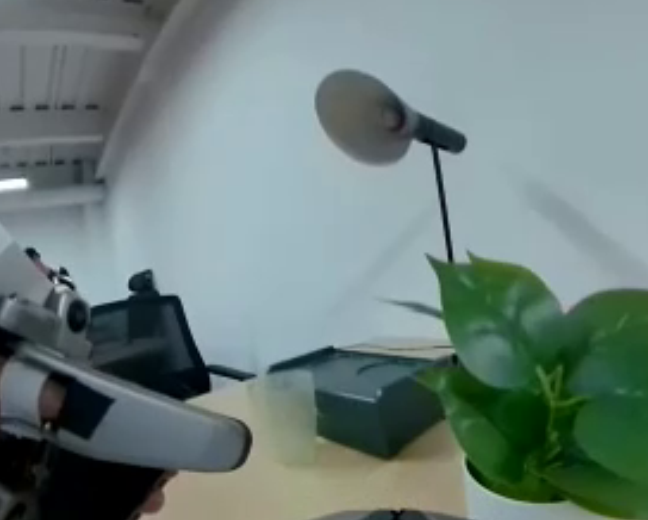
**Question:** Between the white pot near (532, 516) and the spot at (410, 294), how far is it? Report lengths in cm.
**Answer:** 81.4 cm

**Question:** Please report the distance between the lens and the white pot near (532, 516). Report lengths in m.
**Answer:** 0.133 m

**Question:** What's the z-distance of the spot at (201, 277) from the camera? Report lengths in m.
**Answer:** 2.026 m

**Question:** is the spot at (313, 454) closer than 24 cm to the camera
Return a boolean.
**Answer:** false

